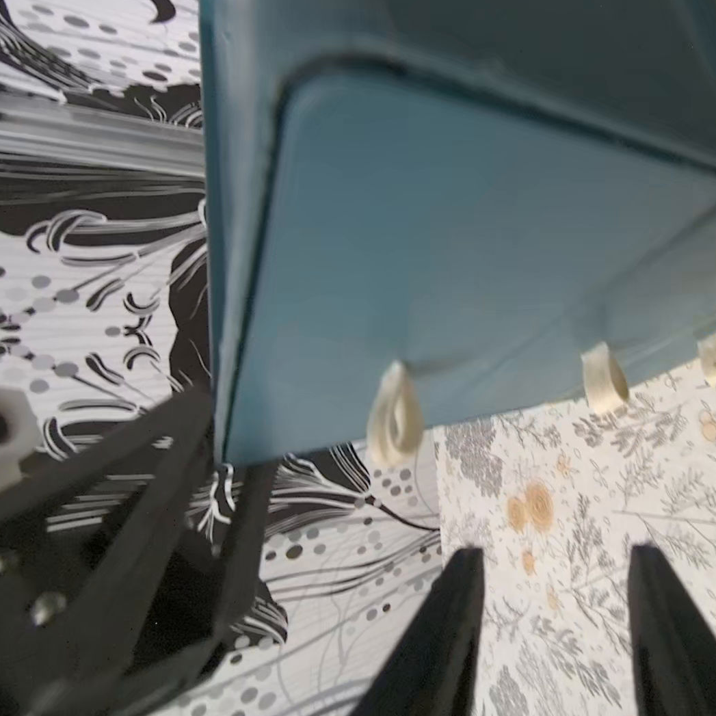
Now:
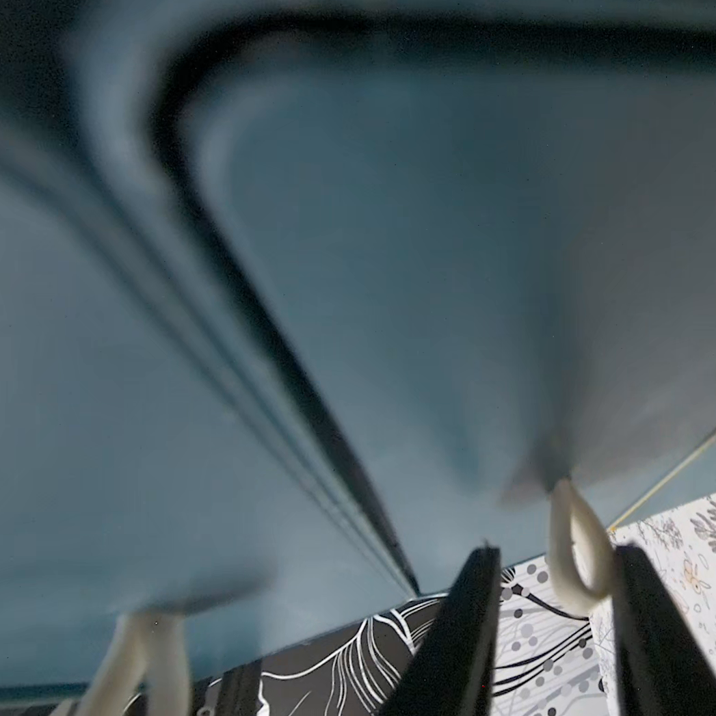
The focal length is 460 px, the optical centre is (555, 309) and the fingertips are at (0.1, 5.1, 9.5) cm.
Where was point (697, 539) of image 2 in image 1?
[575, 437]
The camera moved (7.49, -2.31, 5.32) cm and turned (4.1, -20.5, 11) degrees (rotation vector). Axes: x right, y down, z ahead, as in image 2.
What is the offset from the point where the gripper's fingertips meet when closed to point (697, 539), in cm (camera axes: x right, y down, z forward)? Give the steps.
In image 1: (575, 437)
Lens distortion: small
With the camera's turn undone = (575, 437) rotated by (-4.1, 20.5, -11) degrees = (784, 464)
Shift in x = 784 - 697 = 87 px
Pixels from centre = 784 - 555 = 229 px
Depth = (focal length · move right - pixels from centre · move ahead) / shift = (460 · 7.49 - 229 · 5.32) / 87 = (3445.4 - 1218.28) / 87 = 2227.12 / 87 = 25.6 cm
Right of the camera ≈ 8.0 cm
Down from the camera ≈ 11.9 cm
Offset = (right, down, depth) - fingertips = (8.0, 11.9, 25.6) - (0.1, 5.1, 9.5) = (7.9, 6.8, 16.1) cm
Would the fingertips close on that exact spot? no
